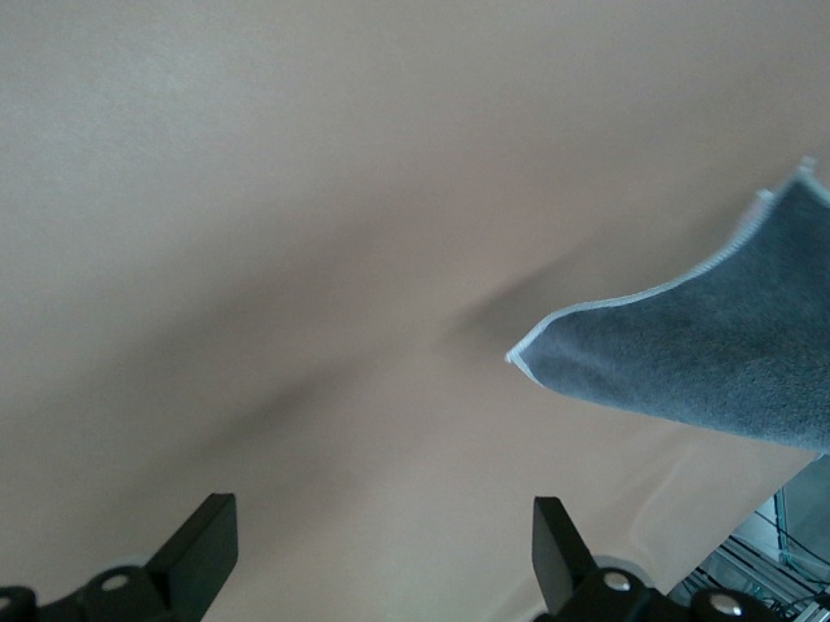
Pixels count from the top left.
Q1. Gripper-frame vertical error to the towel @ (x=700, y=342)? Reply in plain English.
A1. For the arm to point straight at the towel @ (x=700, y=342), its up/down shift in the end effector's frame is 3.4 cm up.

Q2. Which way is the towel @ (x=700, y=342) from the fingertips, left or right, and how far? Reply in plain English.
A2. The horizontal offset in the image from the tool tip to the towel @ (x=700, y=342) is 18.1 cm to the right.

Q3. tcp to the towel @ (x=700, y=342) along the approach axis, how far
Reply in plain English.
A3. Counting only the direction the gripper points, the towel @ (x=700, y=342) is ahead of the jaw tips by 14.3 cm.

